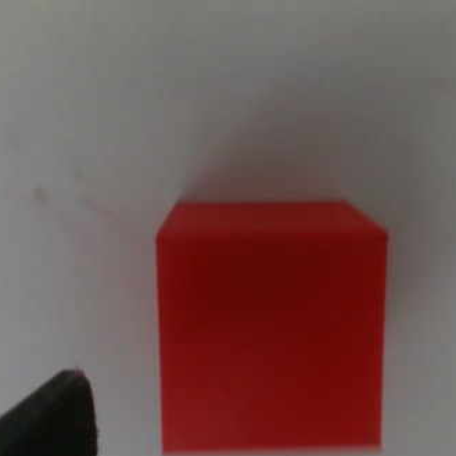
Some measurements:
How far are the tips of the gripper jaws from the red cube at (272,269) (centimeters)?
The separation between the fingertips and the red cube at (272,269) measures 3.1 centimeters.
